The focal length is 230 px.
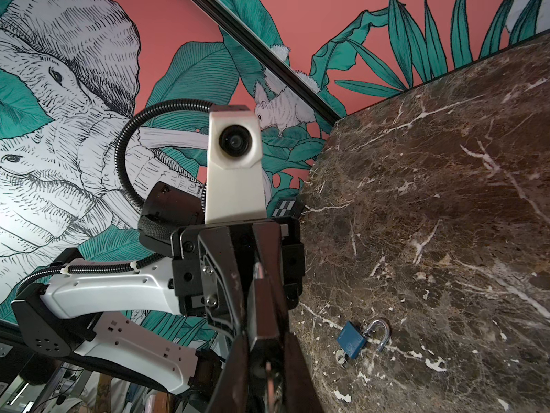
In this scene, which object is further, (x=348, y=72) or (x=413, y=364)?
(x=348, y=72)

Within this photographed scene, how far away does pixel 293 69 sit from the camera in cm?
77.0

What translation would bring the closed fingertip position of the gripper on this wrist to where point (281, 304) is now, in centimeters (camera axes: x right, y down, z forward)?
(0.9, -1.1, 1.3)

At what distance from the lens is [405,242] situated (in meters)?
0.373

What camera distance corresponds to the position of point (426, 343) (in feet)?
0.923

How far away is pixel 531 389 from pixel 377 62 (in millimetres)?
610

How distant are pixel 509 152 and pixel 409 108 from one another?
0.250m

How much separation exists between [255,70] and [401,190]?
59.4 centimetres

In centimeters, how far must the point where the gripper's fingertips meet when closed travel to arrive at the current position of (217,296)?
6.9

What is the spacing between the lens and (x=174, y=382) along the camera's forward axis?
1.308ft

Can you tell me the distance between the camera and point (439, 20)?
17.89 inches

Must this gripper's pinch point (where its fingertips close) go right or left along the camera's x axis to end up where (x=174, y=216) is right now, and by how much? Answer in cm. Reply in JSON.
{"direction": "left", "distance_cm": 9.6}

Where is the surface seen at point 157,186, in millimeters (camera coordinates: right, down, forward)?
(-124, -19, 237)

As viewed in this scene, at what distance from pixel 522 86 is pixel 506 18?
138 mm

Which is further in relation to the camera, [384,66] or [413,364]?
[384,66]

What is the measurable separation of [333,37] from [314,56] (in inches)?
3.63

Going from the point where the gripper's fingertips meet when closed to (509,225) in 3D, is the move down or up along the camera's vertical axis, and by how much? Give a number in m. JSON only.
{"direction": "up", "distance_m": 0.033}

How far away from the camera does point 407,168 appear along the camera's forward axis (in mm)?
447

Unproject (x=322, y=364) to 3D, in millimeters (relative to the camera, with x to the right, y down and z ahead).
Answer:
(78, 245, 379)

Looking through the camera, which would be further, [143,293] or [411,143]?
[411,143]

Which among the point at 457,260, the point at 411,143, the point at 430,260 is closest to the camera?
the point at 457,260

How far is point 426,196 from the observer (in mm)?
385

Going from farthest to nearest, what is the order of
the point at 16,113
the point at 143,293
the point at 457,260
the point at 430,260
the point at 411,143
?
the point at 16,113 → the point at 411,143 → the point at 430,260 → the point at 457,260 → the point at 143,293

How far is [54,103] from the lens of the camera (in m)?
0.572

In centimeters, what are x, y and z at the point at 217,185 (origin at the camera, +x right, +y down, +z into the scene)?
(-4.3, -1.4, 16.8)

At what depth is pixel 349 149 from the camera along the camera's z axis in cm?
65.6

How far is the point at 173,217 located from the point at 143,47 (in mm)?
654
